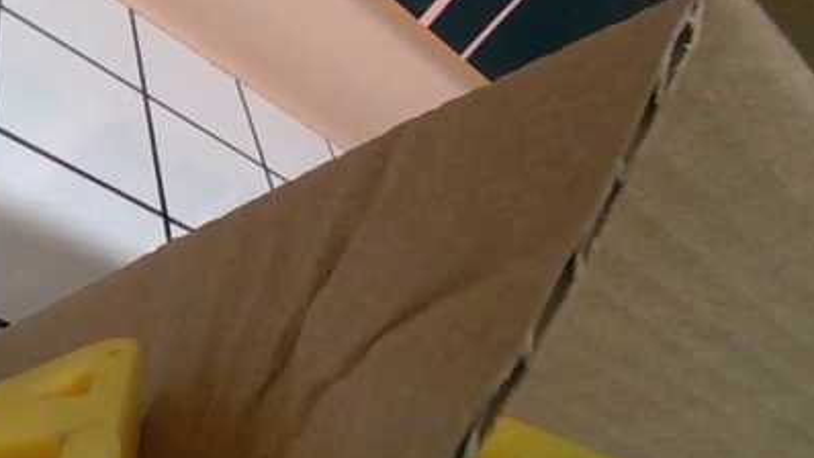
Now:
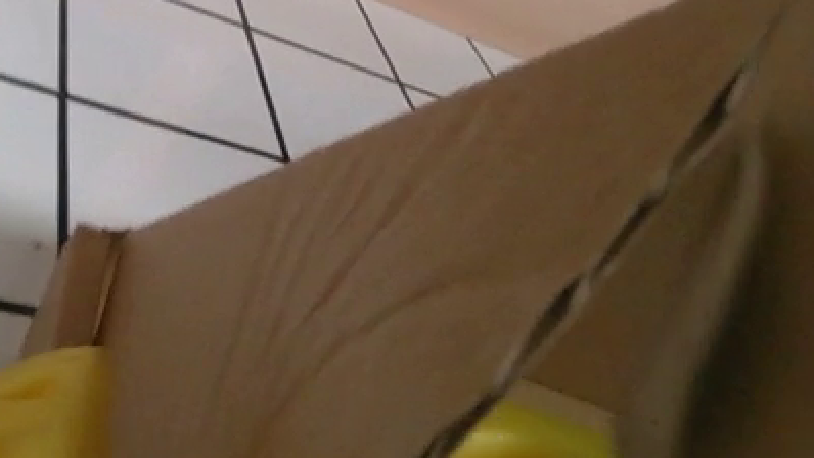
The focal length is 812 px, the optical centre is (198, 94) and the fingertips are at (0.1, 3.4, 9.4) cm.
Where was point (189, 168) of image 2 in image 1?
[85, 206]
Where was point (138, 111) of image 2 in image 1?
[47, 149]
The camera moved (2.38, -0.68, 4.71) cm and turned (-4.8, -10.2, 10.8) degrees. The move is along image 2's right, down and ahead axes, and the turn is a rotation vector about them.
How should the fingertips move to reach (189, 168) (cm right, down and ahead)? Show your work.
In image 1: (85, 206)
Lens distortion: small
With the camera's turn undone = (85, 206) rotated by (4.8, 10.2, -10.8) degrees = (246, 142)
Disparity in x = 246 − 189 = 57 px
Pixels from centre = 246 − 198 = 48 px
Depth = (focal length × move right − pixels from centre × move ahead) / disparity = (812 × 2.38 − 48 × 4.71) / 57 = (1932.56 − 226.08) / 57 = 1706.48 / 57 = 29.9 cm
Right of the camera = (x − centre x) × depth / focal length = (189 − 198) × 29.9 / 812 = -0.3 cm
Down from the camera = (y − centre y) × depth / focal length = (168 − 94) × 29.9 / 812 = 2.7 cm
Offset = (right, down, depth) − fingertips = (-0.3, 2.7, 29.9) − (0.1, 3.4, 9.4) = (-0.4, -0.7, 20.5) cm
Is that point where the fingertips would close? no
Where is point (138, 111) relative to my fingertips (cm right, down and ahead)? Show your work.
In image 1: (47, 149)
Lens distortion: small
With the camera's turn undone = (47, 149) rotated by (4.8, 10.2, -10.8) degrees = (199, 94)
Disparity in x = 199 − 138 = 61 px
Pixels from centre = 199 − 198 = 1 px
Depth = (focal length × move right − pixels from centre × move ahead) / disparity = (812 × 2.38 − 1 × 4.71) / 61 = (1932.56 − 4.71) / 61 = 1927.85 / 61 = 31.6 cm
Right of the camera = (x − centre x) × depth / focal length = (138 − 198) × 31.6 / 812 = -2.3 cm
Down from the camera = (y − centre y) × depth / focal length = (111 − 94) × 31.6 / 812 = 0.7 cm
Offset = (right, down, depth) − fingertips = (-2.3, 0.7, 31.6) − (0.1, 3.4, 9.4) = (-2.4, -2.7, 22.2) cm
Is that point where the fingertips would close? no
